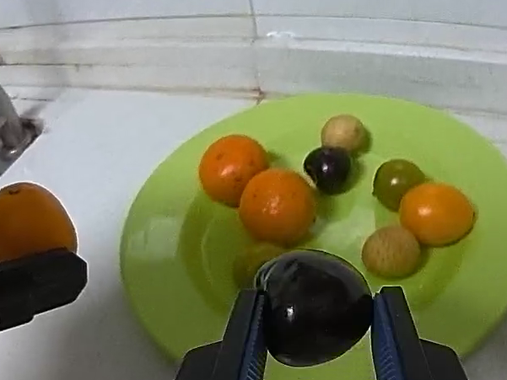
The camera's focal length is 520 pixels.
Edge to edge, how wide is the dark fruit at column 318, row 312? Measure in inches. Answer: 0.9in
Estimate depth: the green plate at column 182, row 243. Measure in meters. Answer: 0.270m
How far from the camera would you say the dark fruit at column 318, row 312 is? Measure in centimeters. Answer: 10.5cm
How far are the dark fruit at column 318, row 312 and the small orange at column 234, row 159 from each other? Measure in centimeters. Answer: 18.4cm
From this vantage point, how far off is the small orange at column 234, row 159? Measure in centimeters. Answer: 28.0cm
